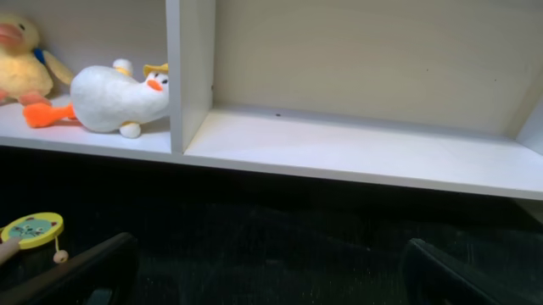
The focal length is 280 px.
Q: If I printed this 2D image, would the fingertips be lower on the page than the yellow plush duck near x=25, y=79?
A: yes
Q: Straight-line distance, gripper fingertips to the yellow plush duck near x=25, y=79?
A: 416mm
